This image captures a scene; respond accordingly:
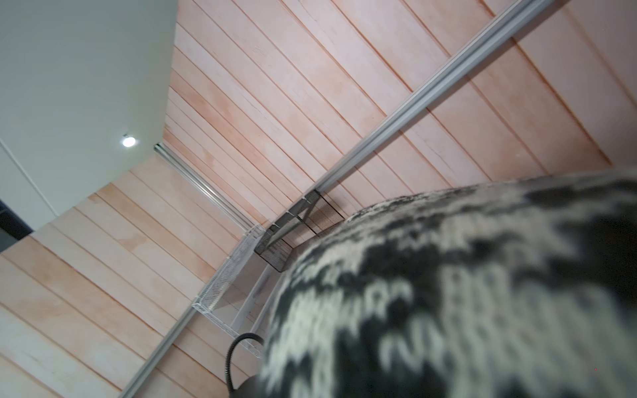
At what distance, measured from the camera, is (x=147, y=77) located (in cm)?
65.1

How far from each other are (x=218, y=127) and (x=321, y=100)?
0.429 meters

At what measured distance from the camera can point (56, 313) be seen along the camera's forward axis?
2.083 ft

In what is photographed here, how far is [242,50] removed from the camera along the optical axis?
56.6 cm

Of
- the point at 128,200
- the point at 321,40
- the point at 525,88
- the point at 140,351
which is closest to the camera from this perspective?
the point at 525,88

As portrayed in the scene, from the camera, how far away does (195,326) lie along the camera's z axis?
762 millimetres

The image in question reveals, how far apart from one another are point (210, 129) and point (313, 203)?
47.1 cm

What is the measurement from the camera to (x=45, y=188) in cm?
60.2

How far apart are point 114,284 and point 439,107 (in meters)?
1.020

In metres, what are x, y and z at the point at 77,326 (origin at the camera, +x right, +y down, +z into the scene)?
(-0.664, 0.350, 0.642)

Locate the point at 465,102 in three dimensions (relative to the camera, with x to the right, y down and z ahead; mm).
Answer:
(292, -162, 409)

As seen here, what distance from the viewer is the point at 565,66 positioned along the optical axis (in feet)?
1.057

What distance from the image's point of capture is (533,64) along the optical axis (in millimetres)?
338

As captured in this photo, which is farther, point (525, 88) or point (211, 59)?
point (211, 59)

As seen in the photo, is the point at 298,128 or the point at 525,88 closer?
the point at 525,88

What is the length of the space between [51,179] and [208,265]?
19.72 inches

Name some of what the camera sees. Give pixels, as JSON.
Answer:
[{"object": "houndstooth blanket", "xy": [447, 292]}]

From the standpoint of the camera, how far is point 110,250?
0.752 metres
